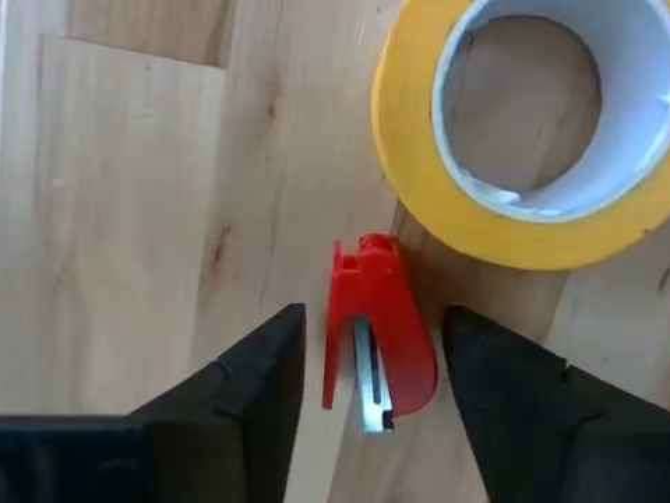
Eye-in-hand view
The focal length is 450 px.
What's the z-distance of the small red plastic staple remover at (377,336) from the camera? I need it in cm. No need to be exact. ~9 cm
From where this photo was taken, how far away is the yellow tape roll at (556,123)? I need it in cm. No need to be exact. ~10 cm
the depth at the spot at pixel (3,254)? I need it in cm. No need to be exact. ~12 cm
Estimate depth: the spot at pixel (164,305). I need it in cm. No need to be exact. ~12 cm
